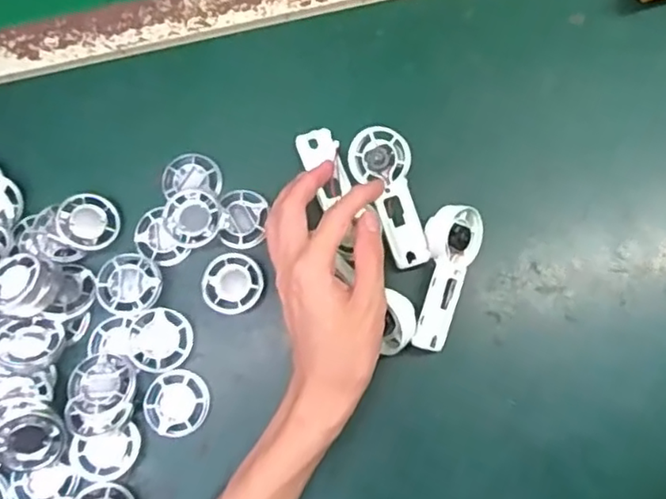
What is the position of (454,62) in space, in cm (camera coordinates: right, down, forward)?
(8.7, -13.3, 44.1)

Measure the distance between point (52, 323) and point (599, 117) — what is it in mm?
394

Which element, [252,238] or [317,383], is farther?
[252,238]

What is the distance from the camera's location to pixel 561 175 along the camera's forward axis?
43.0cm

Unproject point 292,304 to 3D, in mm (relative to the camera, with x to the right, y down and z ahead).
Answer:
(-23, 31, 373)

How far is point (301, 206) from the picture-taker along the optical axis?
398 millimetres

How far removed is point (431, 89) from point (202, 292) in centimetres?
21.0

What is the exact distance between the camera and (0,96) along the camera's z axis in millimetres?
467

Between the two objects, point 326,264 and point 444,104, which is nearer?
point 326,264

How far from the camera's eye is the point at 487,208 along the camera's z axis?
1.390 feet

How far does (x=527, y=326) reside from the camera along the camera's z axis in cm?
41.4

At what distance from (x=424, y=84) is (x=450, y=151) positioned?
2.10 inches

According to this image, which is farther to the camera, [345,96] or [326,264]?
[345,96]

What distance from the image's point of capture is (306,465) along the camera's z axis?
1.199 ft

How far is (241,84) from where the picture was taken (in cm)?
45.3

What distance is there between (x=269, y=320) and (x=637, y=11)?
1.127ft

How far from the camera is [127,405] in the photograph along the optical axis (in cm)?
40.2

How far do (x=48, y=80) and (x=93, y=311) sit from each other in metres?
0.17

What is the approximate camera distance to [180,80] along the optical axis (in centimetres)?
45.6

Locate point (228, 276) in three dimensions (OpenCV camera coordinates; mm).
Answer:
(-68, 17, 424)

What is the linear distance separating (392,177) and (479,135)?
72mm
